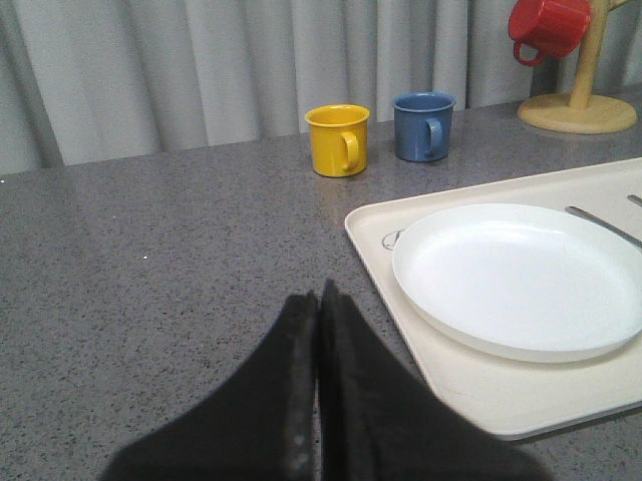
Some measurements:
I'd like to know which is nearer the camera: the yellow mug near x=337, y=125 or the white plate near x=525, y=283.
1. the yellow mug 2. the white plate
2
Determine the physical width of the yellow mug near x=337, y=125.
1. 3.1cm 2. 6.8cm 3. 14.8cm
2
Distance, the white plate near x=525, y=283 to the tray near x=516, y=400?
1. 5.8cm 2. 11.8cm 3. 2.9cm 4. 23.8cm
2
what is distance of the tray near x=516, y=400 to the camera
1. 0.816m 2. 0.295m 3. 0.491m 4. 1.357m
2
